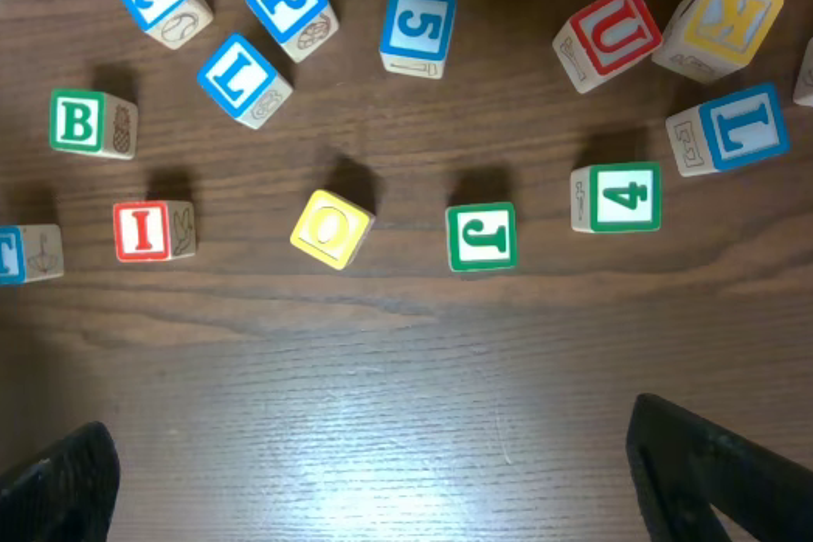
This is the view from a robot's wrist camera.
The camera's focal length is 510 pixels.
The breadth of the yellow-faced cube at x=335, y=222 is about 3.0 cm.
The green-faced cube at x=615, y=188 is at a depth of 22.2 cm.
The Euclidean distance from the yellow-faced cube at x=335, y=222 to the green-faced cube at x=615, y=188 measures 12.6 cm.
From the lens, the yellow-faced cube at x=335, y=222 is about 23.9 cm away.
